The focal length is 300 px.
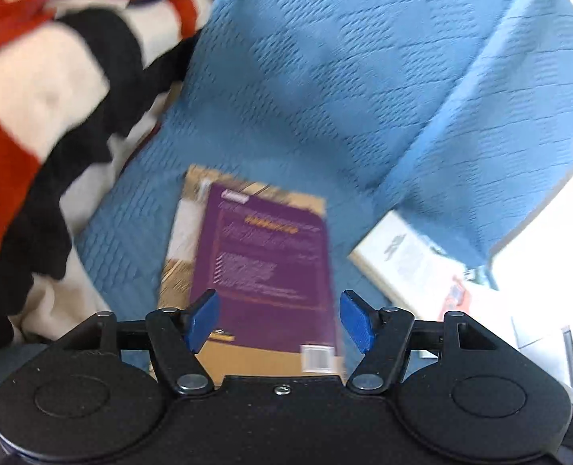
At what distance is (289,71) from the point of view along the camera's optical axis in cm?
37.1

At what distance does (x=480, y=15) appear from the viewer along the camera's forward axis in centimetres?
26.2

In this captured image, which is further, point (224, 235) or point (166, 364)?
point (224, 235)

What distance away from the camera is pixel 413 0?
0.274 meters

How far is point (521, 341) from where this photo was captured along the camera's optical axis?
20.36 inches

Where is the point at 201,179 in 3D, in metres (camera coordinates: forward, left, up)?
(0.345, 0.102, 0.062)

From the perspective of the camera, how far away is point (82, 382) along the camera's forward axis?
0.167 ft

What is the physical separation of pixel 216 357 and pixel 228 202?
172 millimetres

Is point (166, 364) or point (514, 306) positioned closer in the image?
point (166, 364)

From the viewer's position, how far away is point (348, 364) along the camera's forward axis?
283 millimetres

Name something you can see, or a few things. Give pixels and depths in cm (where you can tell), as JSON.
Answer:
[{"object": "slightly larger tan book", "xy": [181, 251], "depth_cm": 28.6}, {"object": "purple-covered book", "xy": [267, 274], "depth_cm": 30.7}, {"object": "fleece blanket", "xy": [35, 122]}, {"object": "blue quilted cover", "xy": [323, 91], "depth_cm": 39.1}]

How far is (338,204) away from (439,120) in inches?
8.02

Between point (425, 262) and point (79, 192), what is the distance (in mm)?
466

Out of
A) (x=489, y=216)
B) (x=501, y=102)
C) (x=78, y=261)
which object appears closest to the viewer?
(x=78, y=261)

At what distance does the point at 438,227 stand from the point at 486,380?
1.725 feet

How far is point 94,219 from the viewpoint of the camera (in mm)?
260

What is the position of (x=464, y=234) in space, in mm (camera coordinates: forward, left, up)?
(555, -377, -7)

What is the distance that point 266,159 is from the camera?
1.378 ft
